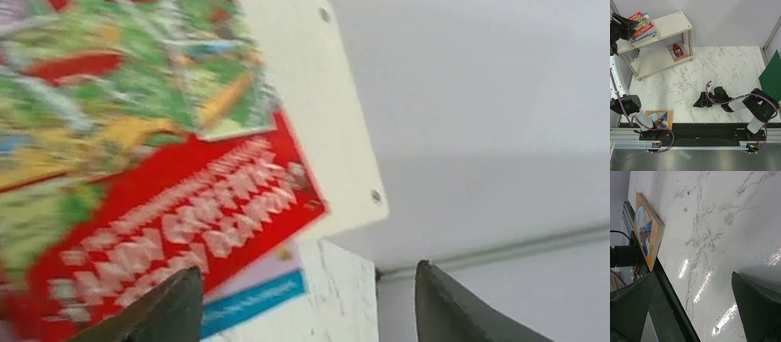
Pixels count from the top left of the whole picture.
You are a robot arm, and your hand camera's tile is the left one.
Left or right: which way must the jaws travel to line up with the red book at 89,118?
A: right
B: left
Answer: B
How far should the end effector advance along its axis to be level with the red book at 89,118?
A: 0.23 metres
B: 0.11 metres
C: 0.02 metres
D: 0.05 metres
Answer: D
